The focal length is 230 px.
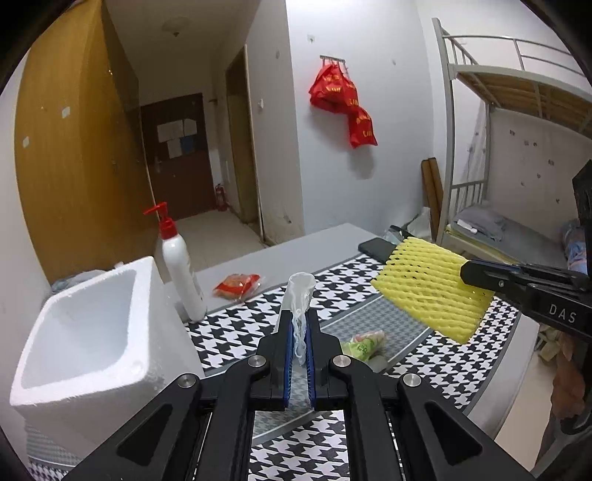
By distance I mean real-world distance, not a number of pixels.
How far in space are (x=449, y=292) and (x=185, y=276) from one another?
0.334 metres

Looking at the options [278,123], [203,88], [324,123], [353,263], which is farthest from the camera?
[203,88]

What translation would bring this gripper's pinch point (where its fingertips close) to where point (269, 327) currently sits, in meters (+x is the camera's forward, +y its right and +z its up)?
(0.206, -0.042, -0.072)

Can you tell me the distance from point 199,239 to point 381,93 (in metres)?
2.453

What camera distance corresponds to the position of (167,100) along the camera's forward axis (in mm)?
2475

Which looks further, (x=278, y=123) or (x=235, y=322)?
(x=278, y=123)

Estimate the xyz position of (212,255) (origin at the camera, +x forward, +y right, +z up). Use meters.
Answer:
(2.192, -0.854, 0.017)

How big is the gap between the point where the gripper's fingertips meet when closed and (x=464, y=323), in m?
0.128

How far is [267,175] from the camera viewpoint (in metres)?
1.773

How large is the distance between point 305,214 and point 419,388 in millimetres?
1428

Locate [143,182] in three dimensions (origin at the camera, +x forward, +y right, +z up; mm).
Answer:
(2484, -2110, 1023)

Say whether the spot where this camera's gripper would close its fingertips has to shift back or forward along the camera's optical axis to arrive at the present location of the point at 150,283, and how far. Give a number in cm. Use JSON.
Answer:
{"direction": "forward", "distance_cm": 4.1}

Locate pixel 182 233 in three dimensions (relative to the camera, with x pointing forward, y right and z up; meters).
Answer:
(2.849, -1.585, 0.334)

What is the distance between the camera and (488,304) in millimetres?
127

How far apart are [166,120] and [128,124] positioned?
42.56 inches

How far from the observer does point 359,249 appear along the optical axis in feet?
1.700

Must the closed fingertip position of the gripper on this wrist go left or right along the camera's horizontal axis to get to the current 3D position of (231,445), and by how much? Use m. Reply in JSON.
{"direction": "left", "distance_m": 0.017}

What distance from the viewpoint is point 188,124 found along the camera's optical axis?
2.837 meters

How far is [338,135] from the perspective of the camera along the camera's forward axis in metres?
1.319

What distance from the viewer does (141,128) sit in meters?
2.467

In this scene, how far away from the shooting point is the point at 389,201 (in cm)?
178.4

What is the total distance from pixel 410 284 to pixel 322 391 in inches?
5.80

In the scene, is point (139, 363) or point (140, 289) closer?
point (139, 363)

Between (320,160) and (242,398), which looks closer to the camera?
(242,398)

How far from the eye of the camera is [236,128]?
230.0cm

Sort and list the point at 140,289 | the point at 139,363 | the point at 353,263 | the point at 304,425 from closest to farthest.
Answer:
the point at 139,363, the point at 140,289, the point at 304,425, the point at 353,263

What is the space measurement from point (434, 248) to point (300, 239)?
1.410 feet
